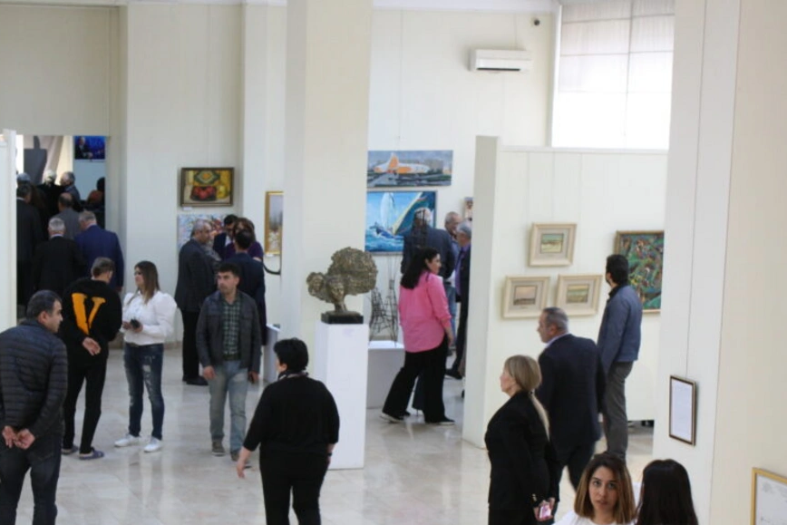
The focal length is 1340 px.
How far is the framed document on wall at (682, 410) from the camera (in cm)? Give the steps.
Edges: (683, 377), (682, 442)
Real size ≈ 31.5 cm
Apparent size = √((683 - 682)² + (442 - 377)²) = 65 px
Distance = focal length × real size / apparent size = 1340 × 31.5 / 65 = 649.4 cm
